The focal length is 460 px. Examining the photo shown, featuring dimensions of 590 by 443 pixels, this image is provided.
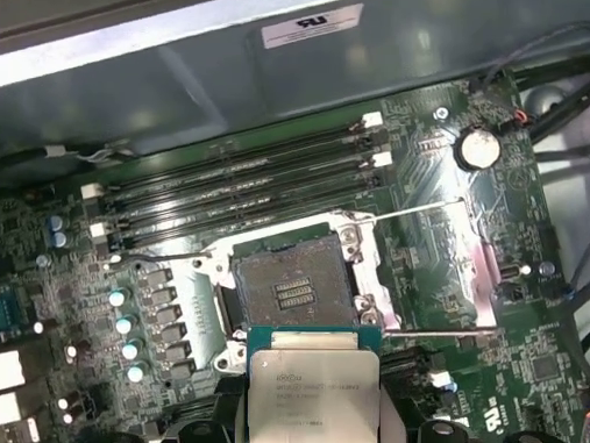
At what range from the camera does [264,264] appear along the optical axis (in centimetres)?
24.8

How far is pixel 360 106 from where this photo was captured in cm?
24.8

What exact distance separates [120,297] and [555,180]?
0.253m

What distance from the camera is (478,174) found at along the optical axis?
251mm

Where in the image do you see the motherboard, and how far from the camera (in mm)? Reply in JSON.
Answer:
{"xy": [520, 319], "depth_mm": 252}

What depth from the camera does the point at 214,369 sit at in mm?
252

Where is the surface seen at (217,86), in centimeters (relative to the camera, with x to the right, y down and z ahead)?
(-2.9, -5.0, 17.0)

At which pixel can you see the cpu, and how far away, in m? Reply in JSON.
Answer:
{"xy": [313, 400], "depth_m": 0.147}

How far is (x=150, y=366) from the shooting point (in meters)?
0.251

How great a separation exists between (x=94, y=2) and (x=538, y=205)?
0.236 meters

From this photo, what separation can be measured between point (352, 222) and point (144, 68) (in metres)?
0.141

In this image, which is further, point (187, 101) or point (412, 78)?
point (412, 78)

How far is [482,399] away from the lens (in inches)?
9.93

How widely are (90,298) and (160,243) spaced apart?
0.163 ft

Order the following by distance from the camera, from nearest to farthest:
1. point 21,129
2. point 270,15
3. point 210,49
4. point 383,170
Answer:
1. point 270,15
2. point 210,49
3. point 21,129
4. point 383,170

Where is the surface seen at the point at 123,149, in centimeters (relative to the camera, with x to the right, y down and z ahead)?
(-9.2, -3.9, 24.5)

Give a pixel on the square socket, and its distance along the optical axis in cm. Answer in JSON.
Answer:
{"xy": [288, 288], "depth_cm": 24.9}

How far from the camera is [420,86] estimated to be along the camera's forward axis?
0.824 feet

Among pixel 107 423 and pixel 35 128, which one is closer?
pixel 35 128

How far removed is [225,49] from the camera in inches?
5.42
